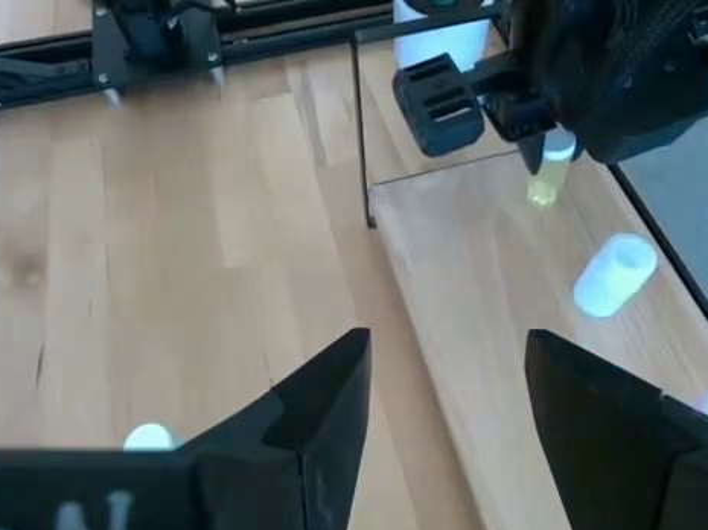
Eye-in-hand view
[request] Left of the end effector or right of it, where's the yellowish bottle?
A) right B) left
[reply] A
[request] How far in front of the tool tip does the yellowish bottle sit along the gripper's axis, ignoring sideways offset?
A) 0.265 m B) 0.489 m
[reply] A
